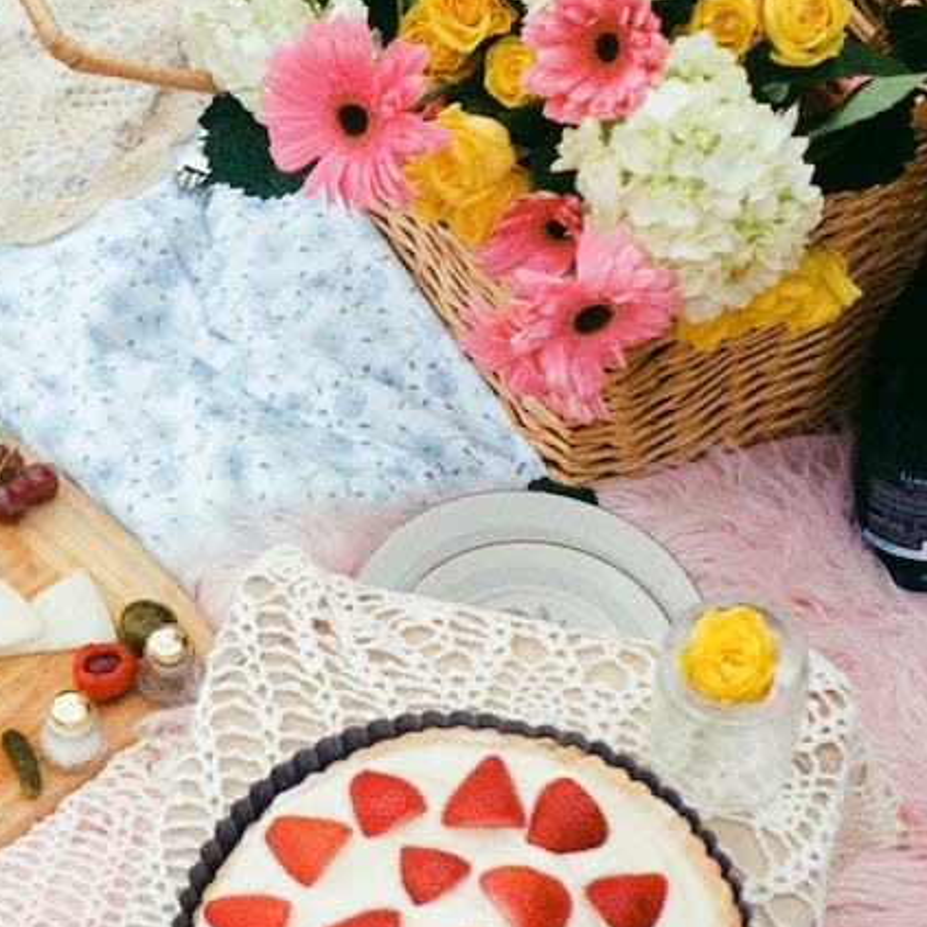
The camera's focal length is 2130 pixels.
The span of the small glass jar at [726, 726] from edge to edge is 0.07m.
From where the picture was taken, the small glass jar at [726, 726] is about 0.92m away.
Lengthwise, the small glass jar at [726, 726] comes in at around 0.09m.
